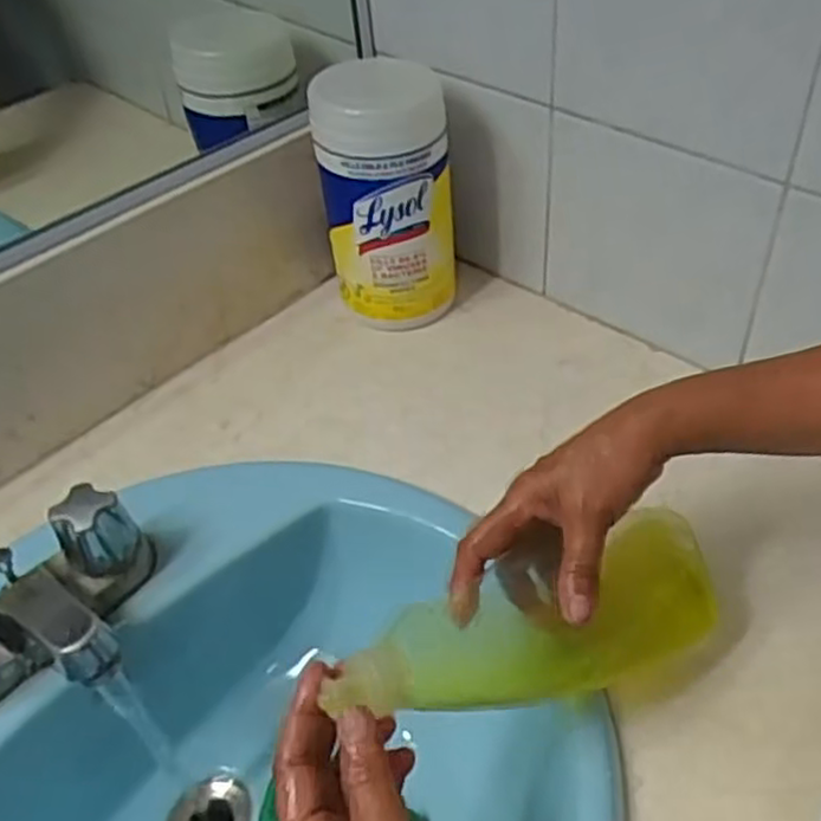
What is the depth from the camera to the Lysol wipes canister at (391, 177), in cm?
70.6
